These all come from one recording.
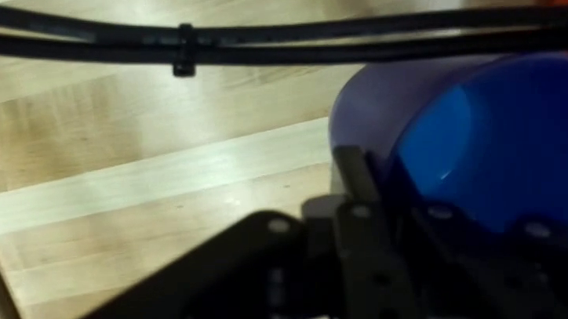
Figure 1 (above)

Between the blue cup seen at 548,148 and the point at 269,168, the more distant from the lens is the point at 269,168.
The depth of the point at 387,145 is sixteen centimetres.
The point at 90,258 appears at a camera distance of thirty-six centimetres.
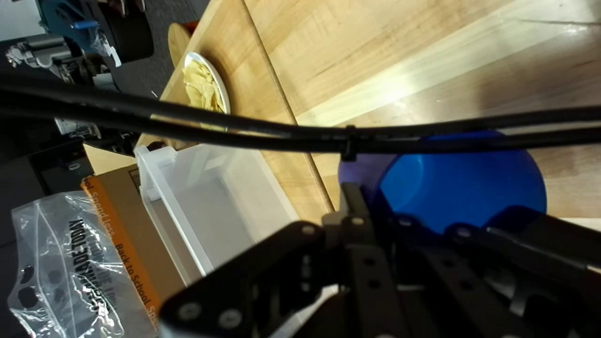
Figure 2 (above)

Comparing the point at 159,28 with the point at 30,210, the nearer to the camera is the point at 30,210.
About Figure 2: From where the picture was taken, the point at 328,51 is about thirty-two centimetres away.
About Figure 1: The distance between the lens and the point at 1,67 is thirty-one centimetres.
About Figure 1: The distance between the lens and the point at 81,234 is thirty-five centimetres.
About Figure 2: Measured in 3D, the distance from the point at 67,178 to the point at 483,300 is five hundred eighty-one centimetres.
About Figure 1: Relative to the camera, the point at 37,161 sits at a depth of thirty-three centimetres.
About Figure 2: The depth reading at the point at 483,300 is eight centimetres.
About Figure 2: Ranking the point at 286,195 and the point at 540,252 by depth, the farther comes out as the point at 286,195.
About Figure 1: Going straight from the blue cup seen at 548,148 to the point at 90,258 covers twenty-seven centimetres.
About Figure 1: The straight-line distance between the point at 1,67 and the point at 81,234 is eleven centimetres.
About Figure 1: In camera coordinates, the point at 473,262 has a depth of ten centimetres.
